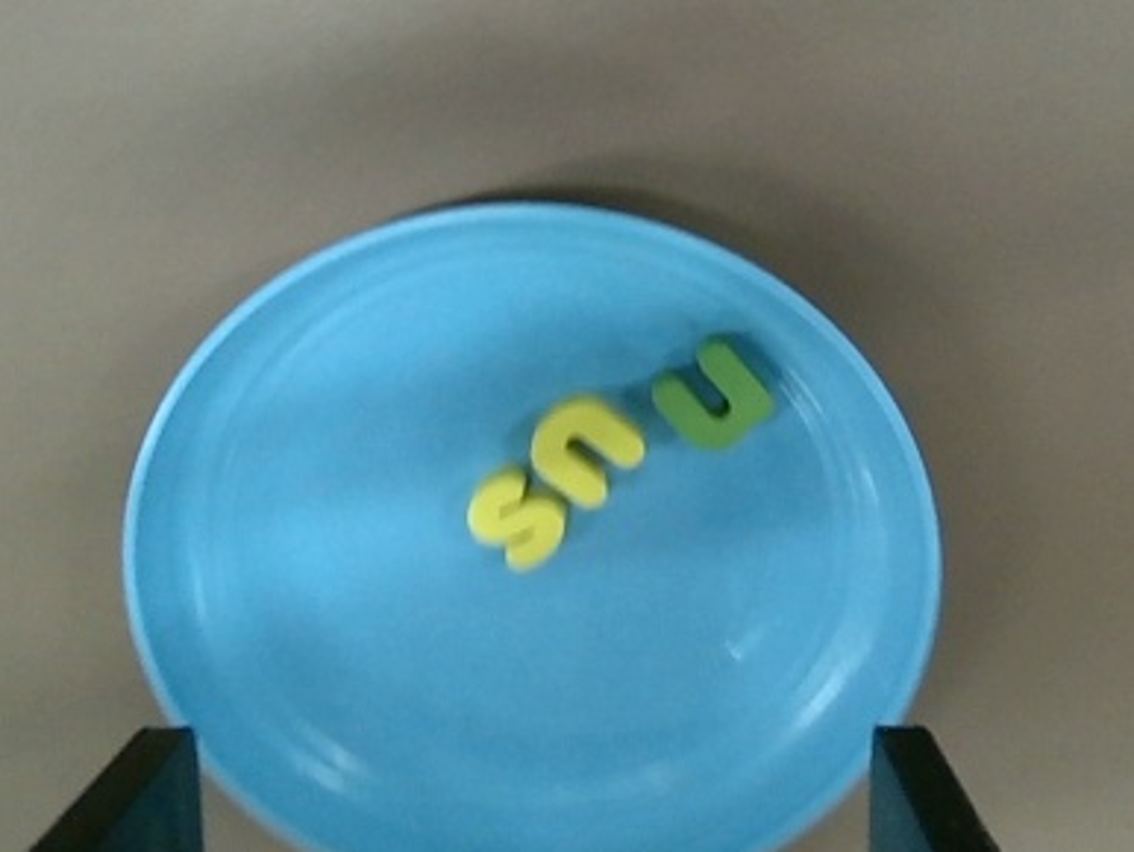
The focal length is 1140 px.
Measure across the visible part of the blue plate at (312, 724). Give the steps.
Physical size ≈ 19.4 cm
Opposite edges: (121, 559), (941, 559)
Size in pixels = 941 − 121 = 820 px
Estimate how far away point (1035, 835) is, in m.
0.331
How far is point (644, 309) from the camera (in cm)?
26.7
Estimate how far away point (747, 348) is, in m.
0.269
